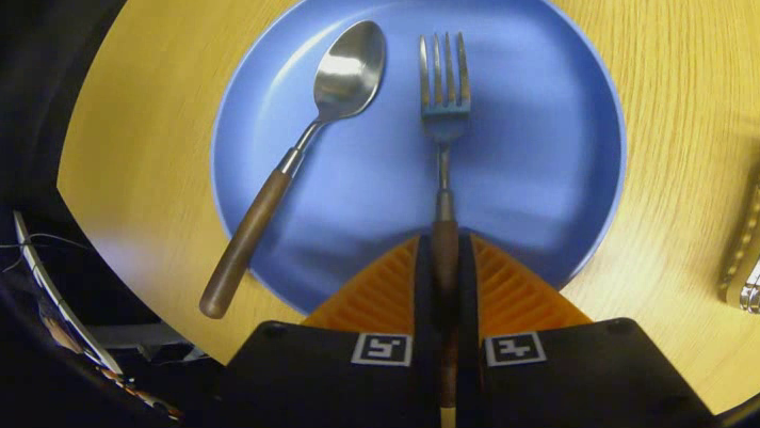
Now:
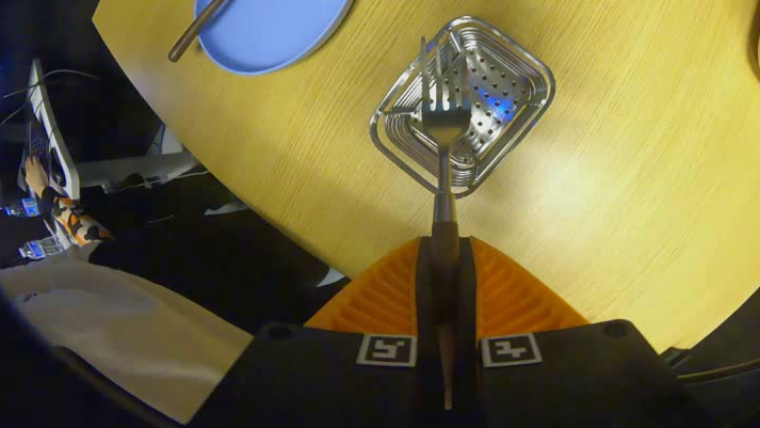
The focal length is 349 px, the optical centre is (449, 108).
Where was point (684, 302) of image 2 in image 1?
out of view
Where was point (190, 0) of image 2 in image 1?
[193, 168]
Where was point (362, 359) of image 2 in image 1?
on the gripper
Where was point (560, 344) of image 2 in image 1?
on the gripper
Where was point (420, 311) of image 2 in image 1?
on the gripper
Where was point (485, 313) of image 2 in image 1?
on the gripper
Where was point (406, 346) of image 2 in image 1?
on the gripper
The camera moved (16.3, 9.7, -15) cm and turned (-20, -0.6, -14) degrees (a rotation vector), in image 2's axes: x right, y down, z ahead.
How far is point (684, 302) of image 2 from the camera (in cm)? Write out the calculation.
Same point in image 1: out of view, so can't triangulate
Depth: about 25.3 cm
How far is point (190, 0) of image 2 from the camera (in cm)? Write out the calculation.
Same point in image 1: (193, 168)
Lens distortion: too large to triangulate
Depth: about 34.1 cm
